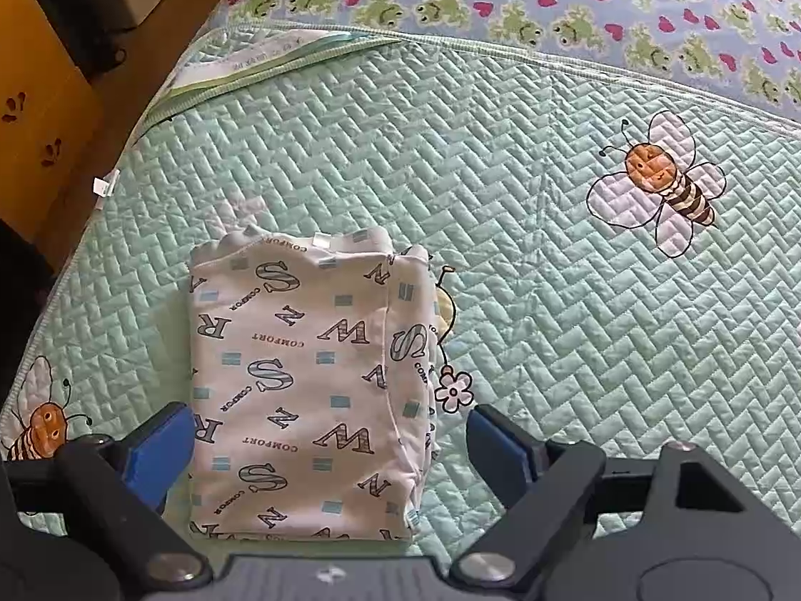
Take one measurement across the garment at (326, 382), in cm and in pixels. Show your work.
Actual span ≈ 17.6 cm
Edge pixels: (194, 381), (431, 384)
Span in the image = sqrt((431 - 194)^2 + (384 - 381)^2) = 237 px
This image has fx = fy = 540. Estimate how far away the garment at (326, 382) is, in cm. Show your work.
Depth = focal length * actual span / span in the image = 540 * 17.6 / 237 = 40.1 cm
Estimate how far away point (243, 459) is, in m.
0.362
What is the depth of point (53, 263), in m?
1.103
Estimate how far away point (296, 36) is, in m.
0.577
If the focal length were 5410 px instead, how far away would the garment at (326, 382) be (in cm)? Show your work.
Depth = focal length * actual span / span in the image = 5410 * 17.6 / 237 = 401.8 cm
